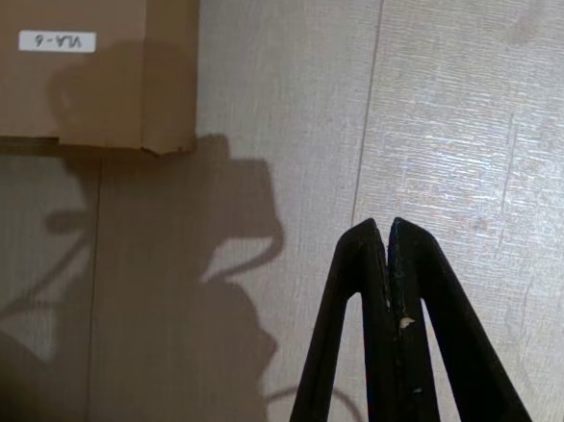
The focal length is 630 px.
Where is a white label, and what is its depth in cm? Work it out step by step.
Location: (57, 41)
Opposite edges: (18, 39), (95, 43)
Span in pixels = √((95 - 18)² + (43 - 39)²) = 77 px
Real span ≈ 4.1 cm
Distance = focal length · real span / span in pixels = 630 · 4.1 / 77 = 33.5 cm
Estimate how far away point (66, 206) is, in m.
0.491
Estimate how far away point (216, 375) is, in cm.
52.0
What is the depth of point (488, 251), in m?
0.497
